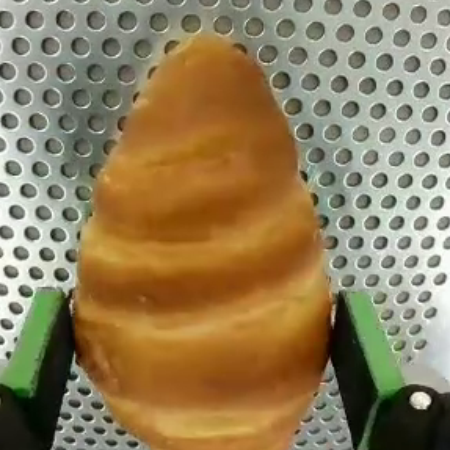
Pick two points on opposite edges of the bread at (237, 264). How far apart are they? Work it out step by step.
Actual size: about 5.8 cm
Opposite edges: (82, 246), (323, 275)
Size in the image = sqrt((323 - 82)^2 + (275 - 246)^2) = 243 px
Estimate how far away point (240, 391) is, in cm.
12.3
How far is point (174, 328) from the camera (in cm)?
12.2
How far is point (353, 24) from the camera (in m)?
0.145
